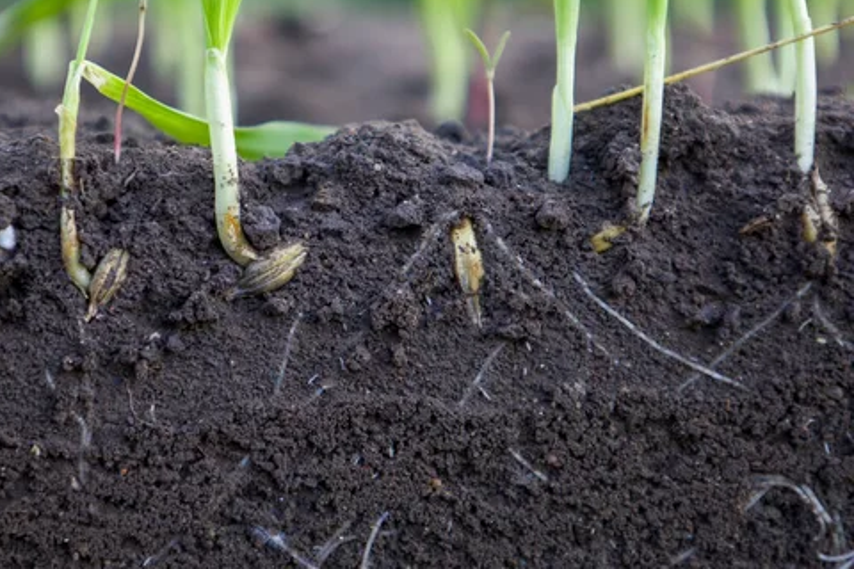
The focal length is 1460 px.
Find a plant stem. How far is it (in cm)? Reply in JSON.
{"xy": [801, 47], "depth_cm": 16.4}
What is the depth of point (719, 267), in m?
0.163
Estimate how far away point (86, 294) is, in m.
0.155
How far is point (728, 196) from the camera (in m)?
0.166
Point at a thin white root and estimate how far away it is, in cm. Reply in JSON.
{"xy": [650, 340], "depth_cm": 16.0}
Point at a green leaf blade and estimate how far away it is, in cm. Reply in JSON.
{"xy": [200, 127], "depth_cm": 17.1}
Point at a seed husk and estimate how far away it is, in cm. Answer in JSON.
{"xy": [468, 267], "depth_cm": 16.0}
